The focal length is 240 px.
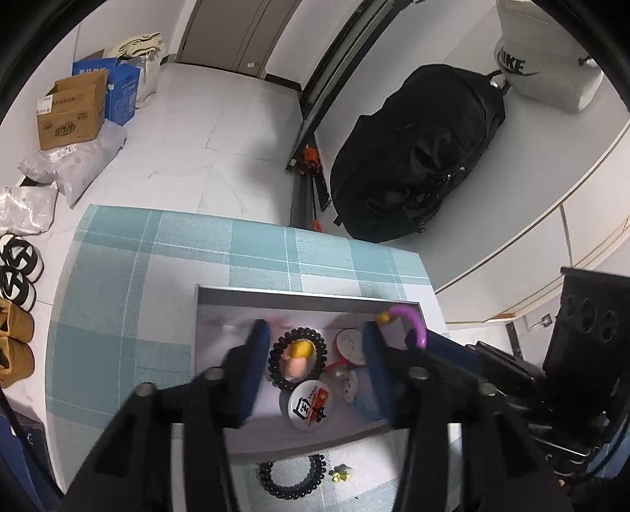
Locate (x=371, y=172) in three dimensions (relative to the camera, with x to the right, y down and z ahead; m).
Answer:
(0.113, -0.192, 0.450)

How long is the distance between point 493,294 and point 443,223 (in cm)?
37.4

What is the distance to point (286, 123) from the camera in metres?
1.327

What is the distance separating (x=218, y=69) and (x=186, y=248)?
228.3cm

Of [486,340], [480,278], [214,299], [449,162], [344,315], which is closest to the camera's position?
[214,299]

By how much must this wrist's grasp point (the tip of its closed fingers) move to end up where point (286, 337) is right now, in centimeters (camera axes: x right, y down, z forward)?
(-2.0, 1.5, 3.9)

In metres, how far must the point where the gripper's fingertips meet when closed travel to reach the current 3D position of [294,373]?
0.062

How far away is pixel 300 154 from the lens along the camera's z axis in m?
0.952

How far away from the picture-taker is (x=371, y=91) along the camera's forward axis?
2.472ft

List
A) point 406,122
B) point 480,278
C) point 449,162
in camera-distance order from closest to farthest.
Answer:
point 449,162, point 406,122, point 480,278

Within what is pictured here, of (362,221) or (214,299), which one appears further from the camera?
(362,221)

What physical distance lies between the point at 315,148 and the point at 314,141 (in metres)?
0.083

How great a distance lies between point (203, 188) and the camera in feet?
2.545

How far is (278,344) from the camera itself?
0.166m

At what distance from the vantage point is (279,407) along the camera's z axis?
160 millimetres

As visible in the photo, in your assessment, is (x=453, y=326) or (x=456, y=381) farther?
(x=453, y=326)

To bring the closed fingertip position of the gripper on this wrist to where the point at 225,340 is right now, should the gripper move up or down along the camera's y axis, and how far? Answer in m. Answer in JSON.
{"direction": "down", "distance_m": 0.020}

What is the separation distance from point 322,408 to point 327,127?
3.977 ft

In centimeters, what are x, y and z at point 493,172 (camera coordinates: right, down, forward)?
(34.9, -18.8, 35.1)

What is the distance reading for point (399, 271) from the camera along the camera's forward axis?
1.042 ft

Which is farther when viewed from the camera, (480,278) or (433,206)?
(480,278)

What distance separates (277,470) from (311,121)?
3.339ft

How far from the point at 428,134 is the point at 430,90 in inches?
4.25

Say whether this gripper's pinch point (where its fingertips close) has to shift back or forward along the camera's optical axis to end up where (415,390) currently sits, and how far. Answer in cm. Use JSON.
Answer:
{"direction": "back", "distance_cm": 6.2}

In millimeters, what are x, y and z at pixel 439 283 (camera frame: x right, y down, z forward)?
(264, 32, 466)

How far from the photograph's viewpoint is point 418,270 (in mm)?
339

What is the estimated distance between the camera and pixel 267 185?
3.065 ft
